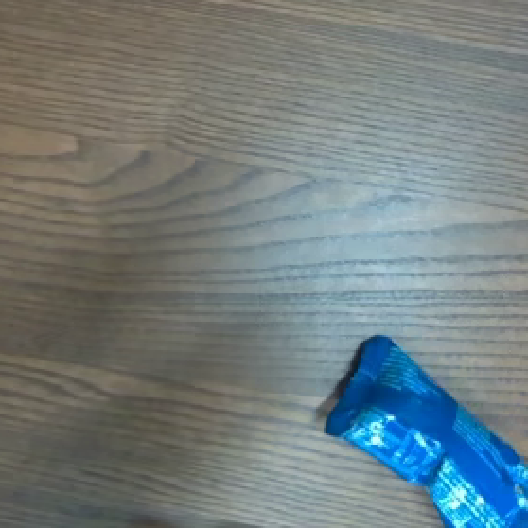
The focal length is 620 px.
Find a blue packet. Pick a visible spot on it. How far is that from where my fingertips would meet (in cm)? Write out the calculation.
Where the fingertips would meet: at (253, 464), depth ≈ 9.5 cm
Blue packet: at (396, 415), depth ≈ 30.8 cm
Ahead = object depth − fingertip depth = 30.8 − 9.5 = 21.3 cm
Right of the fingertips ≈ 7.0 cm
Down from the fingertips ≈ 5.1 cm
Straight-line distance = √(ahead² + right² + down²) = √(21.3² + 7.0² + 5.1²) = 23.0 cm
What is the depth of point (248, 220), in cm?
34.3
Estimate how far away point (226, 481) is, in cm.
33.5
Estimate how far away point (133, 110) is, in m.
0.344
